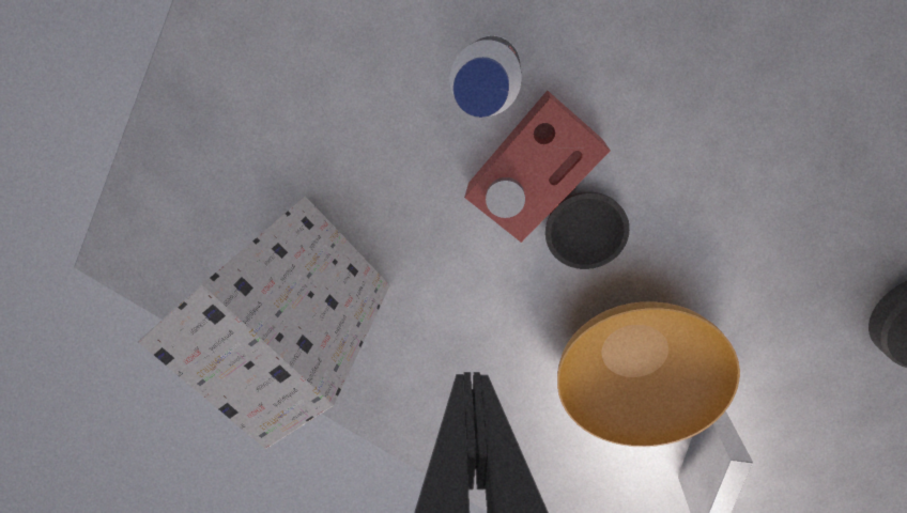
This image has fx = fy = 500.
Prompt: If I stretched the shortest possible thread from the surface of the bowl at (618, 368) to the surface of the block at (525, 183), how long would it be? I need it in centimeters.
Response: 9.6 cm

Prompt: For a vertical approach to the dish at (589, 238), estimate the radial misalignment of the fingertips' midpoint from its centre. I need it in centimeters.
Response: 9.9 cm

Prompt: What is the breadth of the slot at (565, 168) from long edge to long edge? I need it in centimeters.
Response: 0.8 cm

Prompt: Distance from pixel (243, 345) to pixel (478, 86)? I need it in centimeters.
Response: 21.7 cm

